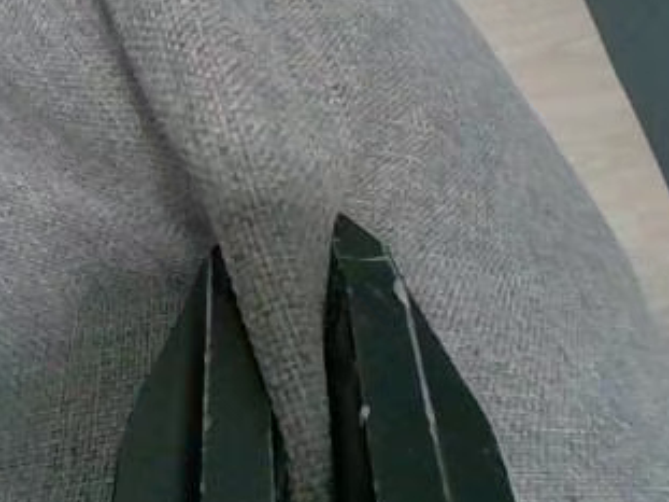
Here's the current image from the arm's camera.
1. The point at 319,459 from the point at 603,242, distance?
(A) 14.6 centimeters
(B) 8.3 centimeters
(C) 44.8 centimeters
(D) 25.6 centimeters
B
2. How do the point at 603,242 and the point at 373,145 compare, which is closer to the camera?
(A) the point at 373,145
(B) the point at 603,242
A
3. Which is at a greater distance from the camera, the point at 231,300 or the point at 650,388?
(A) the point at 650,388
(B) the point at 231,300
A
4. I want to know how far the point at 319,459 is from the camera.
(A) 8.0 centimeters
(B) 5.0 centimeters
A
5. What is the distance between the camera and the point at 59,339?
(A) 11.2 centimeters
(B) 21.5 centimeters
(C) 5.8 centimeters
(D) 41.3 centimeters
A
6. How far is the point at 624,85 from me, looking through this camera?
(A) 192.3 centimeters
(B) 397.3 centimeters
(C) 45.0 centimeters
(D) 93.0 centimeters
D
